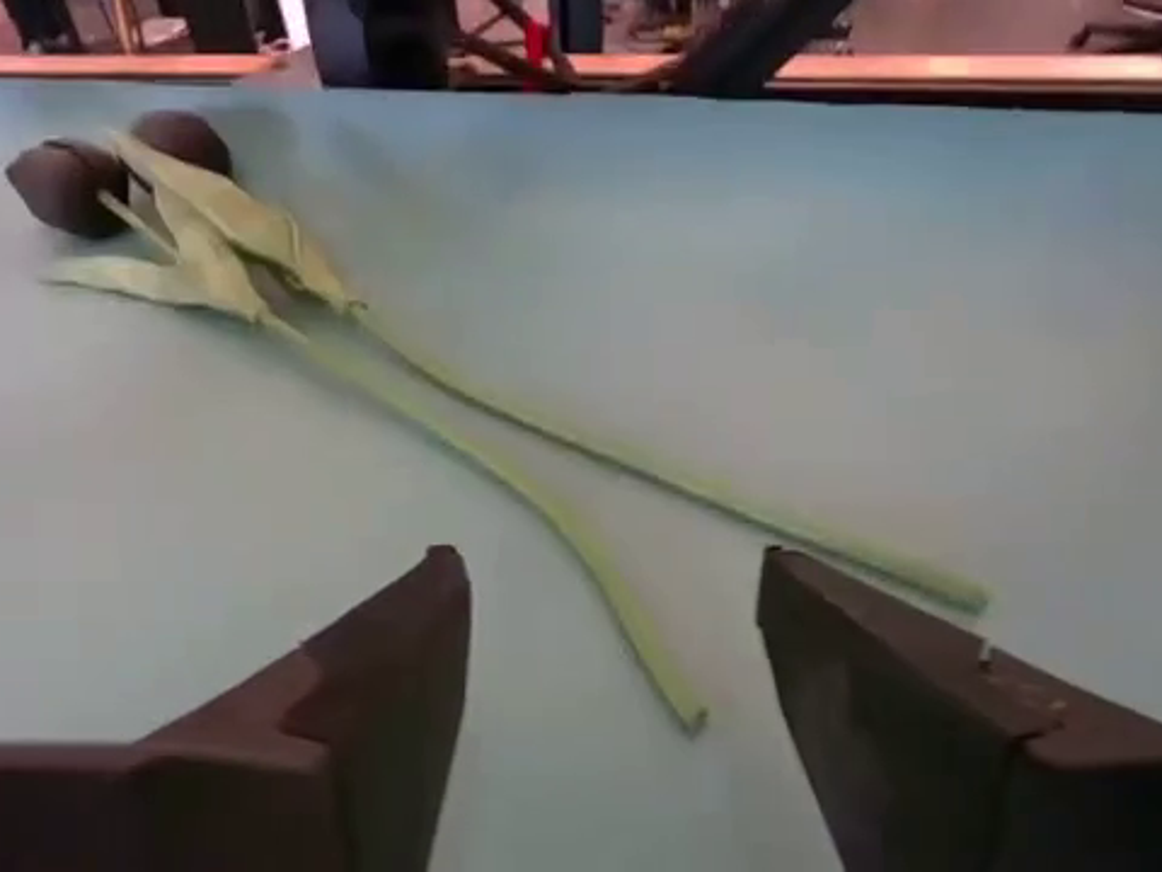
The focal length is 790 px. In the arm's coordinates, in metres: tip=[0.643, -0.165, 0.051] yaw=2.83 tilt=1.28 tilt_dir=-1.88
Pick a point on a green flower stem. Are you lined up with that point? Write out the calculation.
Green flower stem: at (669, 679)
Spot straight below the gripper: (613, 735)
Error right in the image ≈ 0.011 m
Error up in the image ≈ 0.010 m
Image right, in the arm's axes = (cos(yaw), sin(yaw)) = (cos(2.83), sin(2.83)) = (-0.952, 0.307)
Image up, in the arm's axes = (-sin(yaw), cos(yaw)) = (-0.307, -0.952)
Move = error right × image right + error up × image up = 0.011 × (-0.952, 0.307) + 0.010 × (-0.307, -0.952) = (-0.014, -0.006) m
Target = tip + move = (0.643, -0.165) + (-0.014, -0.006) = (0.629, -0.171) m
Distance to move = √((-0.014)² + (-0.006)²) = 0.015 m
Lined up (within 0.02 m)? 0.015 < 0.02, so yes
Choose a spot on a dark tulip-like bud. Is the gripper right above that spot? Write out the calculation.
Dark tulip-like bud: at (61, 173)
Spot straight below the gripper: (613, 735)
Error right in the image ≈ -0.191 m
Error up in the image ≈ 0.212 m
Image right, in the arm's axes = (cos(yaw), sin(yaw)) = (cos(2.83), sin(2.83)) = (-0.952, 0.307)
Image up, in the arm's axes = (-sin(yaw), cos(yaw)) = (-0.307, -0.952)
Move = error right × image right + error up × image up = -0.191 × (-0.952, 0.307) + 0.212 × (-0.307, -0.952) = (0.117, -0.260) m
Target = tip + move = (0.643, -0.165) + (0.117, -0.260) = (0.760, -0.425) m
Distance to move = √(0.117² + (-0.260)²) = 0.285 m
Lined up (within 0.02 m)? 0.285 ≥ 0.02, so no
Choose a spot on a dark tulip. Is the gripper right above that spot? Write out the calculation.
Dark tulip: at (173, 132)
Spot straight below the gripper: (613, 735)
Error right in the image ≈ -0.153 m
Error up in the image ≈ 0.226 m
Image right, in the arm's axes = (cos(yaw), sin(yaw)) = (cos(2.83), sin(2.83)) = (-0.952, 0.307)
Image up, in the arm's axes = (-sin(yaw), cos(yaw)) = (-0.307, -0.952)
Move = error right × image right + error up × image up = -0.153 × (-0.952, 0.307) + 0.226 × (-0.307, -0.952) = (0.076, -0.262) m
Target = tip + move = (0.643, -0.165) + (0.076, -0.262) = (0.719, -0.427) m
Distance to move = √(0.076² + (-0.262)²) = 0.273 m
Lined up (within 0.02 m)? 0.273 ≥ 0.02, so no
